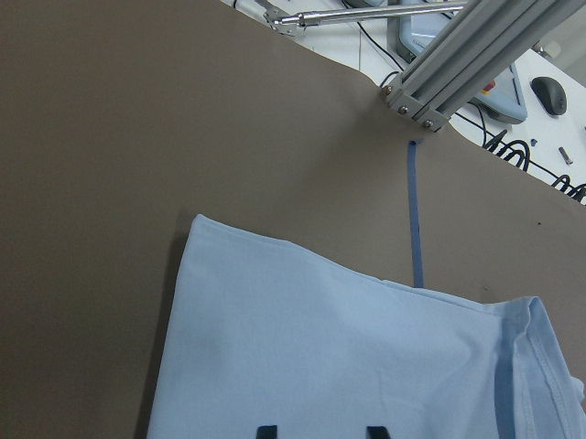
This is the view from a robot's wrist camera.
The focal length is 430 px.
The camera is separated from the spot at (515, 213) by 466 mm.
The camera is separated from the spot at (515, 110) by 782 mm.
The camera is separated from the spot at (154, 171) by 271 mm.
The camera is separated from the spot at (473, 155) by 479 mm.
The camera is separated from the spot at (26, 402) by 185 mm.
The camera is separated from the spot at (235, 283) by 260 mm.
